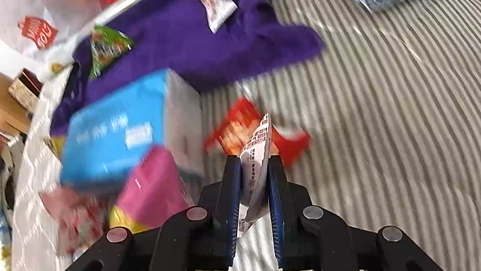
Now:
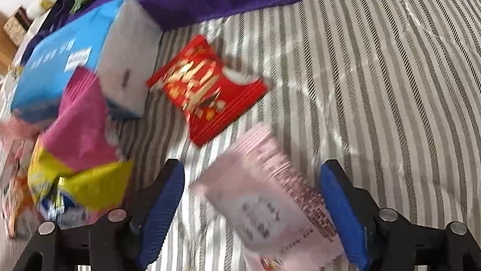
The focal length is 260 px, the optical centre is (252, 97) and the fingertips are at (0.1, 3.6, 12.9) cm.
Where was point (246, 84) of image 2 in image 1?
[295, 138]
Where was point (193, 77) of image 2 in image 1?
[247, 137]
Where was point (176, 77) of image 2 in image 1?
[231, 139]
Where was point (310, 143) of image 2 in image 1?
[353, 174]
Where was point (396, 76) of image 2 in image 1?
[408, 108]
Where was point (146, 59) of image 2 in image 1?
[195, 122]
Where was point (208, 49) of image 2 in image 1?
[253, 109]
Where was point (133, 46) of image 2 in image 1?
[184, 115]
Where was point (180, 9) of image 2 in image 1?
[215, 74]
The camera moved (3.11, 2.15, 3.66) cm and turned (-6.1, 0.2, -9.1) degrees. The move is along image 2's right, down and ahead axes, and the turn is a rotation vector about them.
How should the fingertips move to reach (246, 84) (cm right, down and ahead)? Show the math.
Match in image 1: (295, 138)
Lens distortion: small
Without the rotation = (295, 138) rotated by (6.1, -0.2, 9.1) degrees = (289, 116)
Shift in x = 289 - 246 = 43 px
Pixels from centre = 289 - 252 = 37 px
Depth = (focal length * move right - pixels from centre * move ahead) / shift = (260 * 3.11 - 37 * 3.66) / 43 = (808.6 - 135.42) / 43 = 673.18 / 43 = 15.7 cm
Right of the camera = (x - centre x) * depth / focal length = (246 - 252) * 15.7 / 260 = -0.4 cm
Down from the camera = (y - centre y) * depth / focal length = (84 - 97) * 15.7 / 260 = -0.8 cm
From the fingertips = (right, down, depth) - fingertips = (-0.4, -0.8, 15.7) - (0.1, 3.6, 12.9) = (-0.5, -4.4, 2.8) cm
Between the fingers? no
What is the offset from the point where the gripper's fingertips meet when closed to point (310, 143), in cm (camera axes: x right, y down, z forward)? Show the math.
Match in image 1: (353, 174)
Lens distortion: too large to triangulate
Depth ≈ 13.6 cm
Right of the camera = (x - centre x) * depth / focal length = (310 - 252) * 13.6 / 260 = 3.0 cm
Down from the camera = (y - centre y) * depth / focal length = (143 - 97) * 13.6 / 260 = 2.4 cm
From the fingertips = (right, down, depth) - fingertips = (3.0, 2.4, 13.6) - (0.1, 3.6, 12.9) = (2.9, -1.2, 0.7) cm
Between the fingers? maybe
